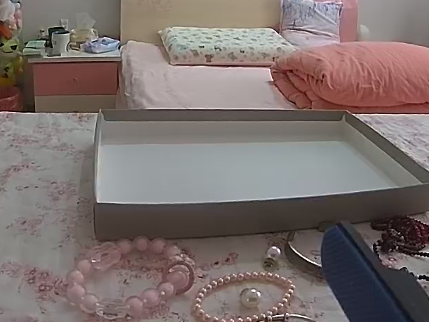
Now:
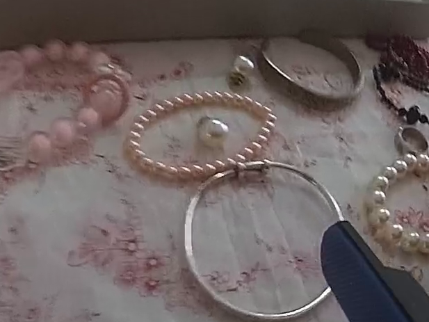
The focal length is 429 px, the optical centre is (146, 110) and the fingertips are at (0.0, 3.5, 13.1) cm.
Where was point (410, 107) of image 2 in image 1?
[401, 268]
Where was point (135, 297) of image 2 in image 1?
out of view
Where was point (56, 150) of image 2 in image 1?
[145, 309]
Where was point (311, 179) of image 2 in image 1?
out of view
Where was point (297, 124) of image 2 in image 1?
[311, 290]
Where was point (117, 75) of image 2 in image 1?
[186, 261]
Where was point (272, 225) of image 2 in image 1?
out of view
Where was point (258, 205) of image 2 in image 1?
out of view
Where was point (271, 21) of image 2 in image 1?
[296, 219]
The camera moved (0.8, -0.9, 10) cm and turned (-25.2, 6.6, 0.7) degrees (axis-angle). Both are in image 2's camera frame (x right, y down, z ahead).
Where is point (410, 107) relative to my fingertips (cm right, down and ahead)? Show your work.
Match in image 1: (401, 268)
Lens distortion: too large to triangulate
Depth by eye ≈ 21.4 cm
Right of the camera ≈ 15.3 cm
Down from the camera ≈ -0.2 cm
From the fingertips = (right, down, depth) − fingertips = (15.3, -0.2, 21.4) − (0.0, 3.5, 13.1) = (15.3, -3.7, 8.3) cm
Between the fingers? no
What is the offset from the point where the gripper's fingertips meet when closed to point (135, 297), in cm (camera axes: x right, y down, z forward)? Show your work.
Match in image 1: out of view, so can't triangulate
Depth by eye ≈ 14.0 cm
Right of the camera ≈ -0.4 cm
Down from the camera ≈ 6.5 cm
From the fingertips = (right, down, depth) − fingertips = (-0.4, 6.5, 14.0) − (0.0, 3.5, 13.1) = (-0.4, 3.0, 0.9) cm
Between the fingers? no
